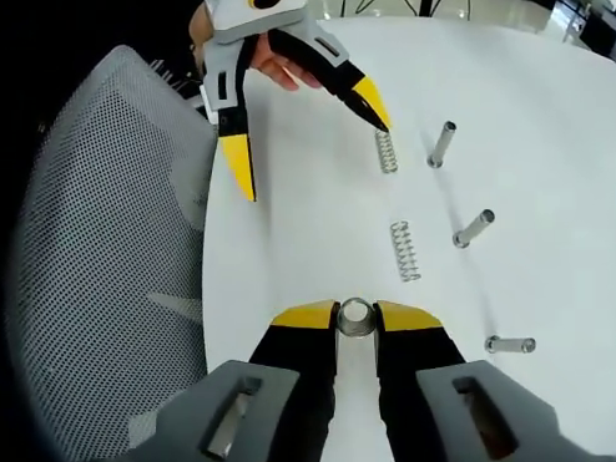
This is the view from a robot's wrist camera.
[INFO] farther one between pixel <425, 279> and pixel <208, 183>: Pixel <208, 183>.
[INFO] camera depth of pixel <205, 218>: 30.0 cm.
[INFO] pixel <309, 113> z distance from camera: 31.4 cm.
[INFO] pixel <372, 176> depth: 26.6 cm.
